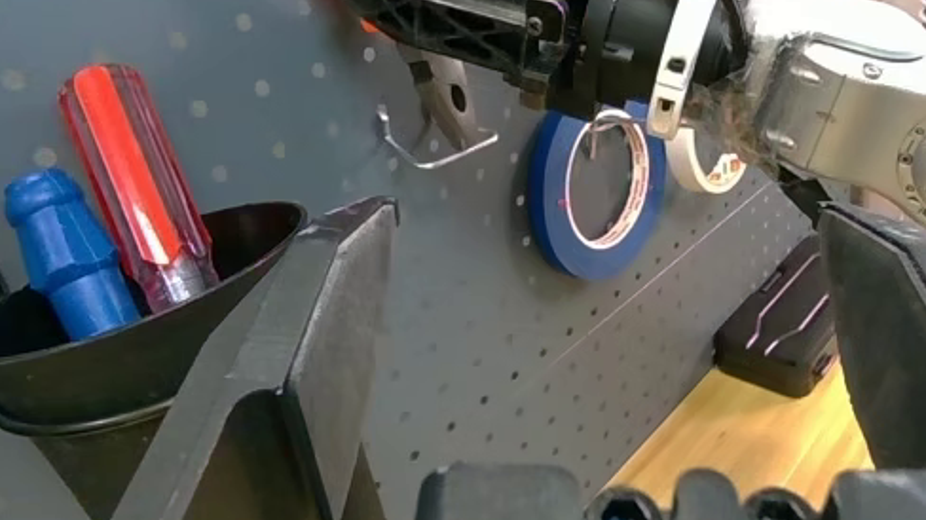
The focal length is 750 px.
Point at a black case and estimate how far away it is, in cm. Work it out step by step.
Position in the image: (775, 344)
Endpoints: (757, 293), (832, 363)
Size in the image = √((832 - 757)² + (363 - 293)²) = 103 px
True size ≈ 8.5 cm
Depth = focal length · true size / size in the image = 750 · 8.5 / 103 = 61.9 cm
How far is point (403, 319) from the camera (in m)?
0.342
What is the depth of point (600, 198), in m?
0.440
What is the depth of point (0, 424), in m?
0.174
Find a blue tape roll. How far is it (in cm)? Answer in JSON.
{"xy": [589, 259], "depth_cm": 41.9}
